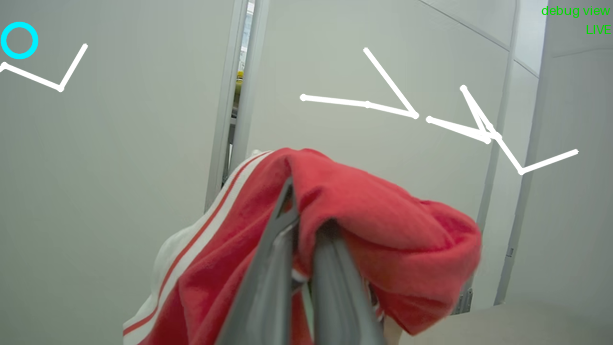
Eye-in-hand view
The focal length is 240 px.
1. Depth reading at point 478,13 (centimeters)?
Around 81.8cm.
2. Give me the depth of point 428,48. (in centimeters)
It's about 75.5cm away.
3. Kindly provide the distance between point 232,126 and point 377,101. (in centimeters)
43.5cm
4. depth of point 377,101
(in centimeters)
Looks like 71.4cm.
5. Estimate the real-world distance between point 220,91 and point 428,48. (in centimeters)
Somewhere around 67.4cm.
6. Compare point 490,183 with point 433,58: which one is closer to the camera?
Point 433,58 is closest.
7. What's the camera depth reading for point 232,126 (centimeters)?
Looks like 56.3cm.
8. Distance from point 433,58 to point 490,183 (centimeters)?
About 64.5cm, straight-line.
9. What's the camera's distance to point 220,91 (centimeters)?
About 53.9cm from the camera.
